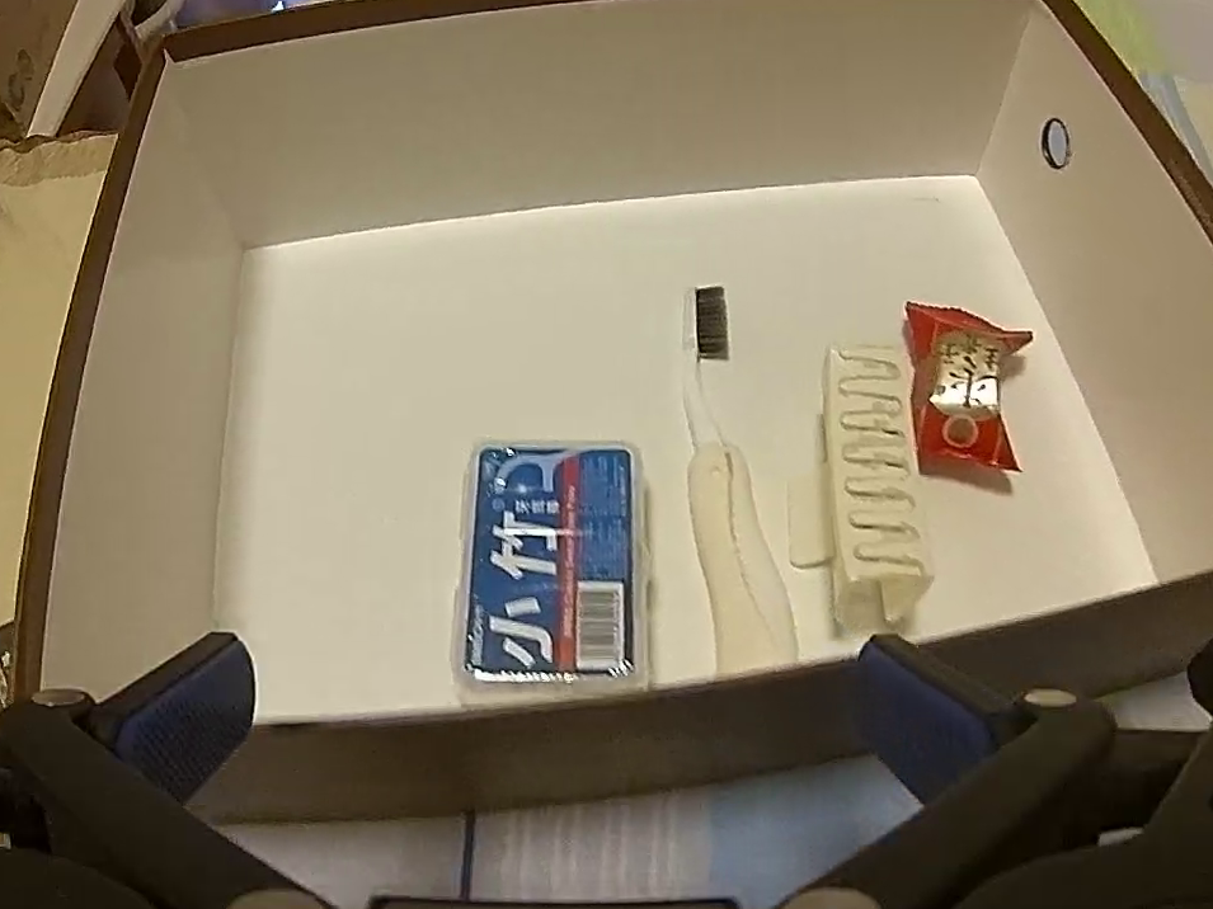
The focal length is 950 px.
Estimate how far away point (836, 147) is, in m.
0.385
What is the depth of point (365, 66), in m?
0.326
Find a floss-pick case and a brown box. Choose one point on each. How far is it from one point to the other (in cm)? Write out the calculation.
Floss-pick case: pixel (555, 563), depth ≈ 28.3 cm
Brown box: pixel (1195, 215), depth ≈ 25.2 cm
Offset in the image plane ≈ 23.5 cm
Depth offset = 28.3 - 25.2 = 3.1 cm
Total distance = sqrt(offset in the image plane^2 + depth offset^2) = sqrt(23.5^2 + 3.1^2) = 23.7 cm
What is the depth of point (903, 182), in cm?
40.3
